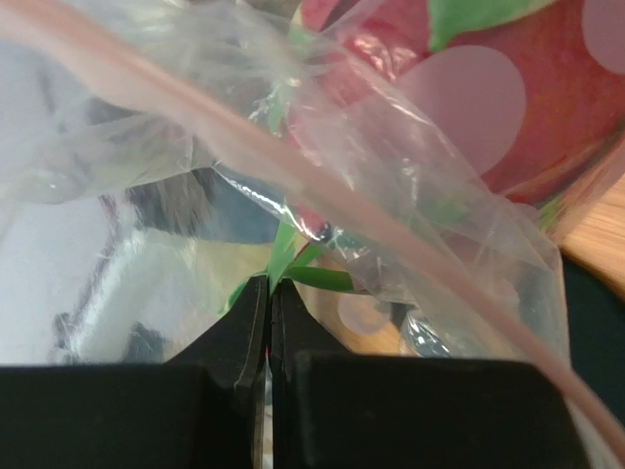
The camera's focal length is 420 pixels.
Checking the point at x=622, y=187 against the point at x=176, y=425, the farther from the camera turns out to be the point at x=622, y=187.
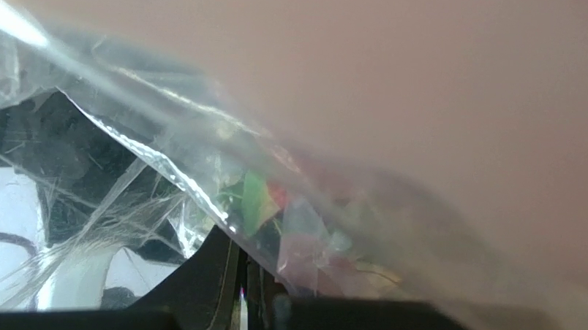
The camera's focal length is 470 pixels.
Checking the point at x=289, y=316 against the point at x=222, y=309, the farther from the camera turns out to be the point at x=222, y=309.
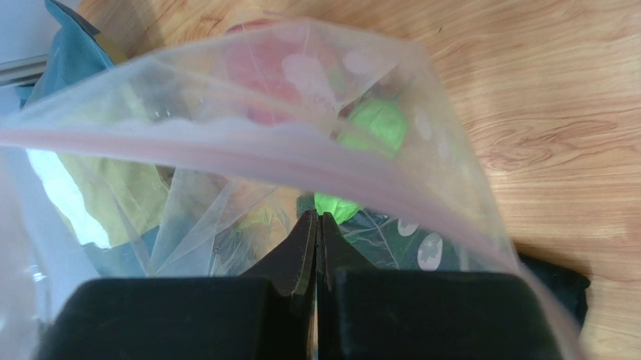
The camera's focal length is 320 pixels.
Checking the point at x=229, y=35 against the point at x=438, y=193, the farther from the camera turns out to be the point at x=229, y=35.
